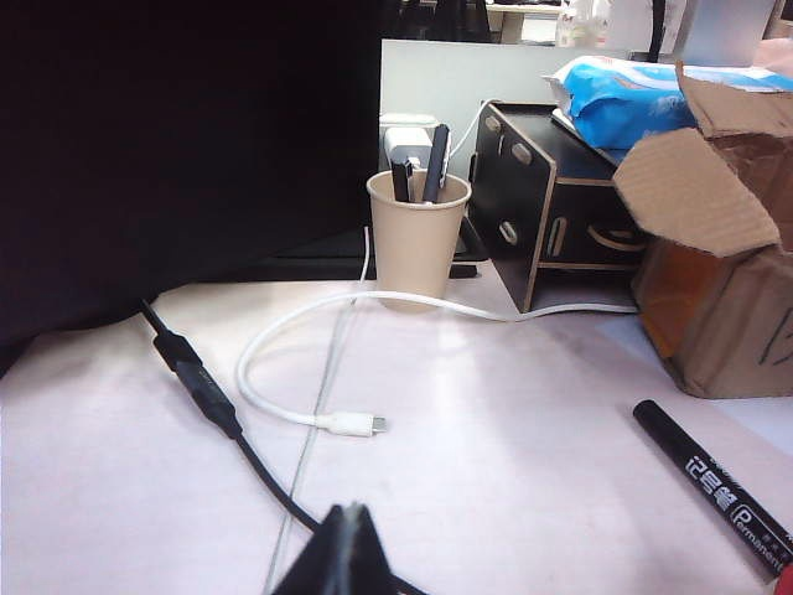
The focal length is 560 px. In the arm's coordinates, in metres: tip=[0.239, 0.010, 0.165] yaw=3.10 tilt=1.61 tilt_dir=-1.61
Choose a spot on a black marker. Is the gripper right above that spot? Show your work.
Black marker: pixel (750, 521)
Going straight down, the gripper lands: below the picture
Offset right in the picture ~ 0.178 m
Offset up in the picture ~ 0.124 m
Picture right, in the arm's axes = (cos(yaw), sin(yaw)) = (cos(3.10), sin(3.10)) = (-0.999, 0.042)
Picture up, in the arm's axes = (-sin(yaw), cos(yaw)) = (-0.042, -0.999)
Move = offset right * picture right + offset up * picture up = 0.178 * (-0.999, 0.042) + 0.124 * (-0.042, -0.999) = (-0.183, -0.116) m
New position = tip + move = (0.239, 0.010) + (-0.183, -0.116) = (0.056, -0.106) m
Distance to move = sqrt((-0.183)**2 + (-0.116)**2) = 0.217 m
Lined up (within 0.02 m)? 0.217 >= 0.02, so no
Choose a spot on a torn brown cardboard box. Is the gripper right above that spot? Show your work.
Torn brown cardboard box: pixel (709, 189)
Going straight down, the gripper lands: below the picture
Offset right in the picture ~ 0.168 m
Offset up in the picture ~ 0.226 m
Picture right, in the arm's axes = (cos(yaw), sin(yaw)) = (cos(3.10), sin(3.10)) = (-0.999, 0.042)
Picture up, in the arm's axes = (-sin(yaw), cos(yaw)) = (-0.042, -0.999)
Move = offset right * picture right + offset up * picture up = 0.168 * (-0.999, 0.042) + 0.226 * (-0.042, -0.999) = (-0.177, -0.219) m
New position = tip + move = (0.239, 0.010) + (-0.177, -0.219) = (0.062, -0.209) m
Distance to move = sqrt((-0.177)**2 + (-0.219)**2) = 0.282 m
Lined up (within 0.02 m)? 0.282 >= 0.02, so no
